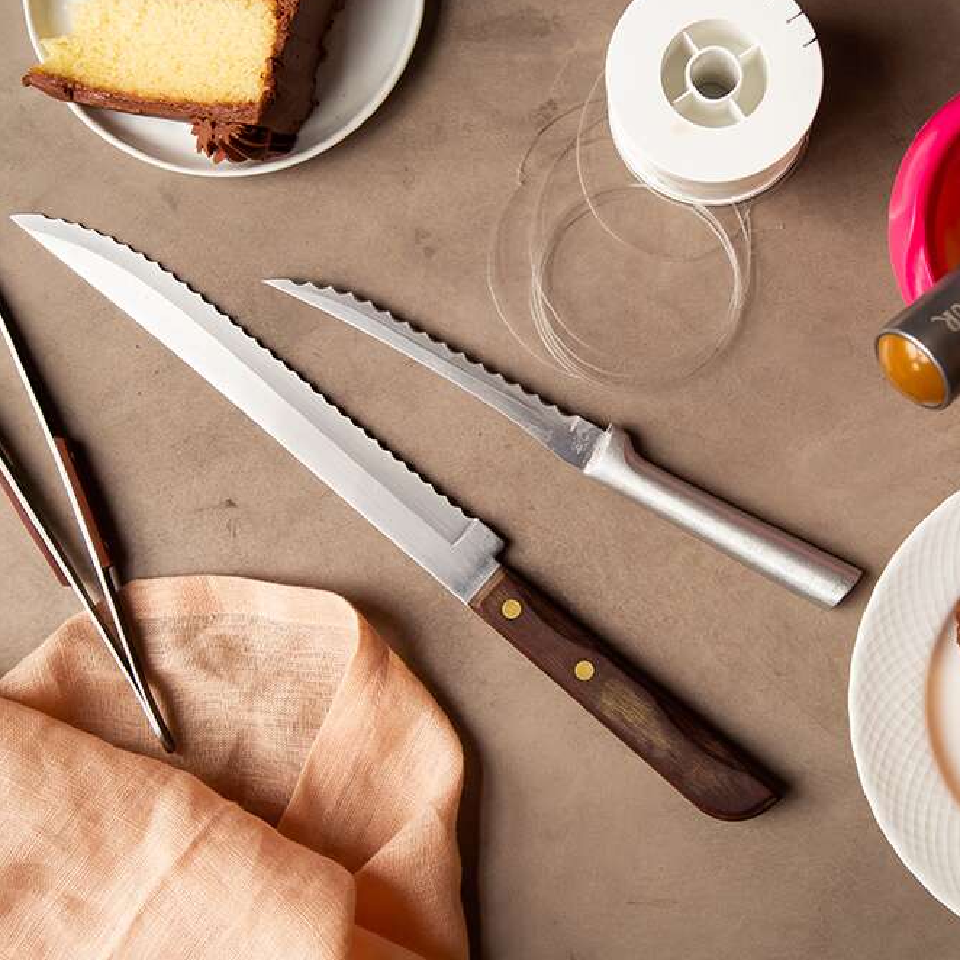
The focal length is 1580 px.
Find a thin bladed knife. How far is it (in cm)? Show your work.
Location: (414, 522)
Edge pixels: (18, 219), (763, 809)
Size in pixels = sqrt((763 - 18)^2 + (809 - 219)^2) = 950 px
Physical size: about 33.3 cm
Distance from the camera = focal length * physical size / size in pixels = 1580 * 33.3 / 950 = 55.4 cm
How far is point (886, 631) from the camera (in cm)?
53.9
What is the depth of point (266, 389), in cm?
55.6
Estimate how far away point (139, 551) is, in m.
0.568
